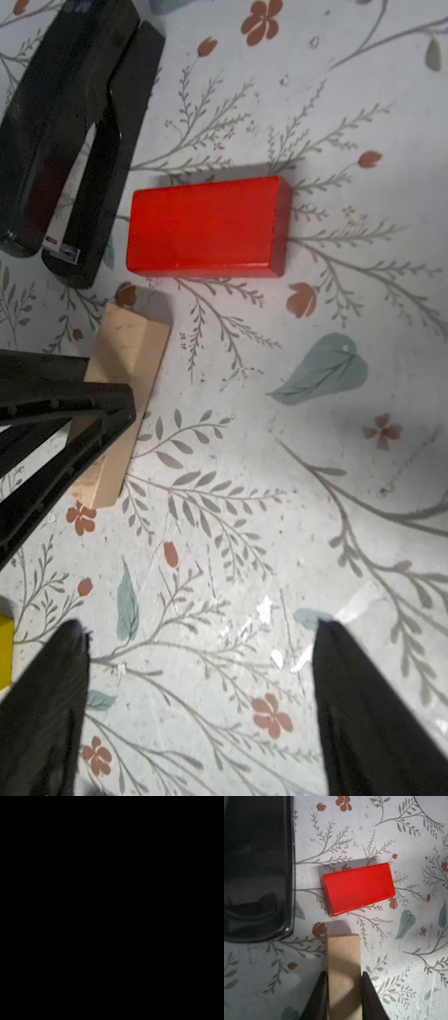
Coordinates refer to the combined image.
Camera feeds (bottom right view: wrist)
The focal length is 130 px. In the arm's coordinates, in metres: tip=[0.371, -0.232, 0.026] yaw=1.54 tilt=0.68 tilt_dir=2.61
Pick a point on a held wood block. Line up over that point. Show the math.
Held wood block: at (343, 960)
Where the gripper would land: (344, 978)
Offset right in the image ≈ -0.004 m
Offset up in the image ≈ 0.016 m
Image right, in the arm's axes = (cos(yaw), sin(yaw)) = (cos(1.54), sin(1.54)) = (0.031, 1.000)
Image up, in the arm's axes = (-sin(yaw), cos(yaw)) = (-1.000, 0.031)
Move = offset right · image right + offset up · image up = -0.004 · (0.031, 1.000) + 0.016 · (-1.000, 0.031) = (-0.016, -0.004) m
Goal = tip + move = (0.371, -0.232) + (-0.016, -0.004) = (0.355, -0.236) m
Distance to move = √((-0.016)² + (-0.004)²) = 0.016 m
Lined up before the move (within 0.02 m)? 0.016 < 0.02, so yes
